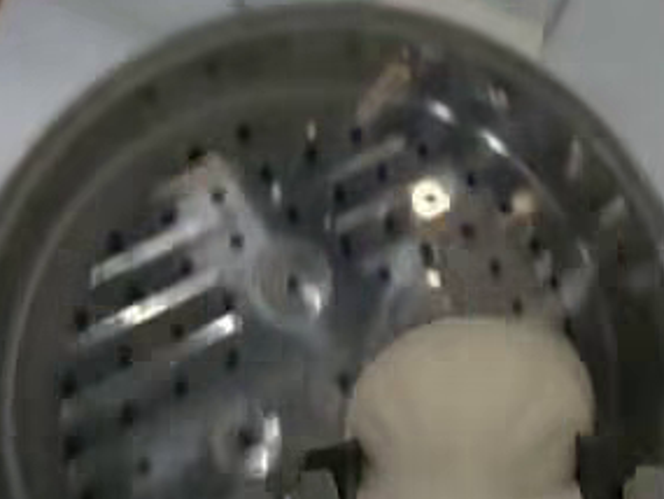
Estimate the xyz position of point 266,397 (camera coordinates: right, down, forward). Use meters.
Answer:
(-0.028, 0.067, 0.353)

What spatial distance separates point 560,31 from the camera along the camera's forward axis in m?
0.587

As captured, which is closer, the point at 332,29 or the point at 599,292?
the point at 332,29

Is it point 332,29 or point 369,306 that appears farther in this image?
point 369,306

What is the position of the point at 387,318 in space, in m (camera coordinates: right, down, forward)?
(0.028, 0.033, 0.367)

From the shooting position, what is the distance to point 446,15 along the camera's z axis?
345mm

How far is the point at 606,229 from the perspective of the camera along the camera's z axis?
13.81 inches

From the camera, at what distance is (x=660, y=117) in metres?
0.591

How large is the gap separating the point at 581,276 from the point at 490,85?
4.16 inches

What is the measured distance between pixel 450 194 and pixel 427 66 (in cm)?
7.0

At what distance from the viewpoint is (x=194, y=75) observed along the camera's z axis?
0.327 meters

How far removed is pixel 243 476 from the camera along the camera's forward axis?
344 millimetres

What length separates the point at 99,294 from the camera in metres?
0.353

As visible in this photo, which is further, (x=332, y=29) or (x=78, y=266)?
(x=78, y=266)

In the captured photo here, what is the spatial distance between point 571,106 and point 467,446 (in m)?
0.176

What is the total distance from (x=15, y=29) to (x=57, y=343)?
277 mm

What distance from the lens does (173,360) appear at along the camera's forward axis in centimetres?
35.0

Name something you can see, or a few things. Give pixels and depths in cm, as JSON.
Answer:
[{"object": "baozi", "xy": [471, 420], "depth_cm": 22.3}]
